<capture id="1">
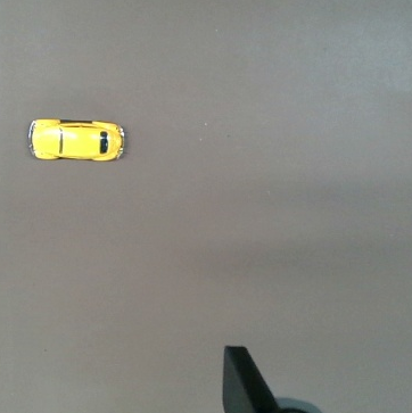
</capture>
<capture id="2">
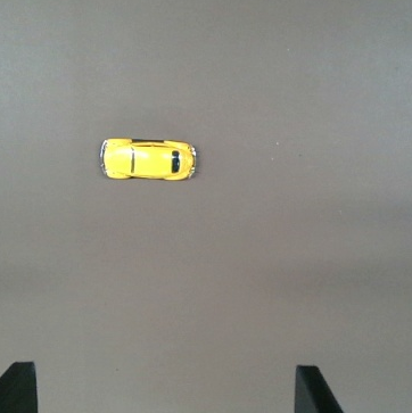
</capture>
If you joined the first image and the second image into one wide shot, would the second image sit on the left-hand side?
yes

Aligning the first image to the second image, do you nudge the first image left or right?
right

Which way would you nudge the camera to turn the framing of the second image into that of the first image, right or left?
right

